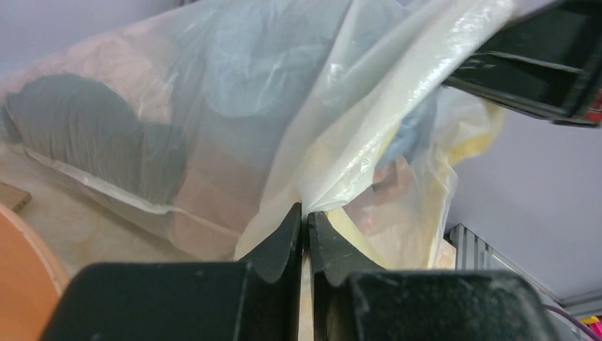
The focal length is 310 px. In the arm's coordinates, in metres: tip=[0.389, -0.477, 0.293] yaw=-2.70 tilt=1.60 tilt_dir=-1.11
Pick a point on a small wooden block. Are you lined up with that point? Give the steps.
Small wooden block: at (15, 197)
Spot straight below the gripper: (306, 210)
Gap right in the image ≈ -0.221 m
Gap up in the image ≈ 0.104 m
Image right, in the arm's axes = (cos(yaw), sin(yaw)) = (cos(-2.70), sin(-2.70)) = (-0.904, -0.427)
Image up, in the arm's axes = (-sin(yaw), cos(yaw)) = (0.427, -0.904)
Move = gap right × image right + gap up × image up = -0.221 × (-0.904, -0.427) + 0.104 × (0.427, -0.904) = (0.244, 0.000) m
Goal = tip + move = (0.389, -0.477) + (0.244, 0.000) = (0.633, -0.477) m
Distance to move = √(0.244² + 0.000²) = 0.244 m
Lined up (within 0.02 m)? 0.244 ≥ 0.02, so no
